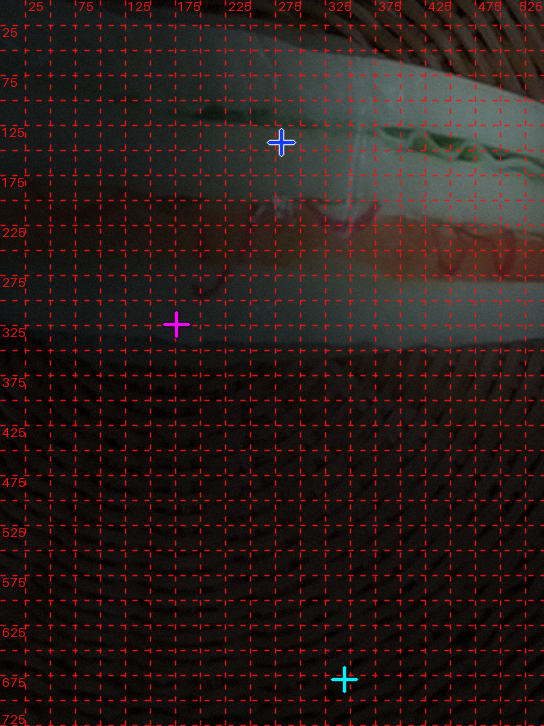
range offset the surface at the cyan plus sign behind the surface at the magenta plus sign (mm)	87
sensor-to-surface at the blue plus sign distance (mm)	134
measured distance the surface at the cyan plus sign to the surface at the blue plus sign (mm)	138
